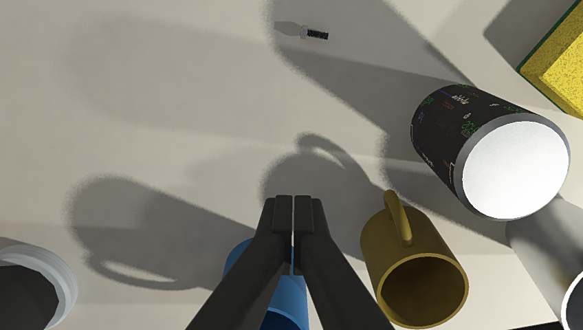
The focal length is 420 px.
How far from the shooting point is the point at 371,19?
338mm

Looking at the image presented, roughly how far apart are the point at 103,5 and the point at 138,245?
21.6cm

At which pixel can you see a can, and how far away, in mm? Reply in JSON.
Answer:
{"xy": [491, 151], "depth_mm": 262}

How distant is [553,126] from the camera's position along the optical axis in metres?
0.259

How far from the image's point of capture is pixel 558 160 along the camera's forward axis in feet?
0.868

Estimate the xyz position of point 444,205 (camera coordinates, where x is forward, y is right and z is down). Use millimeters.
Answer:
(397, 143, 38)

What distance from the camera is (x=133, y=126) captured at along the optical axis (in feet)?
1.203

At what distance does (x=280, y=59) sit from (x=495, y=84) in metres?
0.182

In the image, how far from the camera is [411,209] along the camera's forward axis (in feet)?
1.285

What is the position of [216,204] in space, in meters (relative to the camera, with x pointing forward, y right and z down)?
(0.394, -0.069, 0.037)

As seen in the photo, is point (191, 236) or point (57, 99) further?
point (191, 236)

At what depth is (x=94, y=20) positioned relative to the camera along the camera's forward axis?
13.24 inches

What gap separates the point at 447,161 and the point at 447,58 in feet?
0.368

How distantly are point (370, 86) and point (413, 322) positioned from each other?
198 millimetres

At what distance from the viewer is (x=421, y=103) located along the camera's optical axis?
1.168 ft

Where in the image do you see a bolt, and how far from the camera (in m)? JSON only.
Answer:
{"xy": [313, 33], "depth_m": 0.335}

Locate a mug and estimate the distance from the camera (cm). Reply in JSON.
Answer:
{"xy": [415, 280], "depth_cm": 39.8}

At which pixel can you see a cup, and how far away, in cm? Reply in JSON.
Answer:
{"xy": [553, 256], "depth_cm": 32.3}

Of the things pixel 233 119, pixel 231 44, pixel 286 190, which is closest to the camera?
pixel 231 44

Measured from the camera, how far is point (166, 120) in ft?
1.199

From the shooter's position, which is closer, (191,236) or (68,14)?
(68,14)
